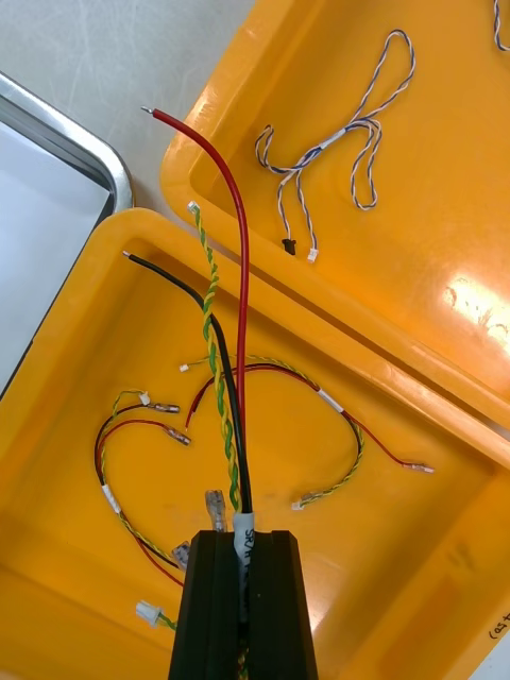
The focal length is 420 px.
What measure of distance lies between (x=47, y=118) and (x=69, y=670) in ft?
1.17

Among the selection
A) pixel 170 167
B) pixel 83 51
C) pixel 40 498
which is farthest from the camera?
pixel 40 498

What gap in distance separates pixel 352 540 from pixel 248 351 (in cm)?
17.0

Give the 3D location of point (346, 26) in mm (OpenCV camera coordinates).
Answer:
(64, -198, 262)

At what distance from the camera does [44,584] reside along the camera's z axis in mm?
319

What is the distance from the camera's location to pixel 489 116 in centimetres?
27.3

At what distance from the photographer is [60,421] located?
29.6cm

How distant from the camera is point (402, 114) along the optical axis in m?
0.27

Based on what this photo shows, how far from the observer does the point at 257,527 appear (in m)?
0.32

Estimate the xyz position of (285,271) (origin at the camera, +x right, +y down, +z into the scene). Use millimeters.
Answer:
(21, -36, 222)

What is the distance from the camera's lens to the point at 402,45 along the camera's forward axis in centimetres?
26.5

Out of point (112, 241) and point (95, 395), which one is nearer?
point (112, 241)

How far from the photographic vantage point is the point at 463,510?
320mm

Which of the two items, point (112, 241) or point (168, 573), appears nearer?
point (112, 241)

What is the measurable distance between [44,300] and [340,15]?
0.870 feet

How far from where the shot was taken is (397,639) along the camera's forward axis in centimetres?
31.5

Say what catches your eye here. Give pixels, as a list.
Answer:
- blue-white cable (329, 141)

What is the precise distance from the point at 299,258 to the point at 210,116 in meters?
0.11
